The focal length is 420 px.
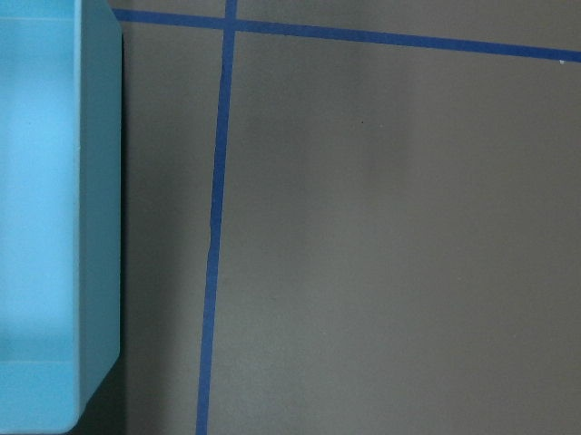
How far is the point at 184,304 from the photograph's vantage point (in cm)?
37.1

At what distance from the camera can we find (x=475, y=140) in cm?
38.2

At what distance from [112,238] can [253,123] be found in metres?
0.154

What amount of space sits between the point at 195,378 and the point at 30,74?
30.0 centimetres

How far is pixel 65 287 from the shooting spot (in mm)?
363

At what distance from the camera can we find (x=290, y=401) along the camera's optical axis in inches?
14.89

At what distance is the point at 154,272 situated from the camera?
368mm

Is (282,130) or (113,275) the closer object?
(113,275)

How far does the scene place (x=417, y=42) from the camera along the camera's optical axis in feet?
1.237

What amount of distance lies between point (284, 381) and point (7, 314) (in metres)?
0.249

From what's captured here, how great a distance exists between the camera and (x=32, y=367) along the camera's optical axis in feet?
1.172

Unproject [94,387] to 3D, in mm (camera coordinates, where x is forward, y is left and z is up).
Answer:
(307, 144, -126)

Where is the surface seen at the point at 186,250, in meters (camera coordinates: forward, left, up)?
(0.370, 0.092, -0.031)

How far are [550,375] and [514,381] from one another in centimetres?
3.6

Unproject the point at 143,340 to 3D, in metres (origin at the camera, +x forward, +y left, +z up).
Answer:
(0.369, 0.129, -0.110)

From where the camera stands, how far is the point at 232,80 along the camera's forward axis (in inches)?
14.51

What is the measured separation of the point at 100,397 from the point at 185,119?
25.7 centimetres

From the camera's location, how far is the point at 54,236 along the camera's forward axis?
0.361m

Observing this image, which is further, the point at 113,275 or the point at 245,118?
the point at 245,118

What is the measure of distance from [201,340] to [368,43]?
30.4 cm
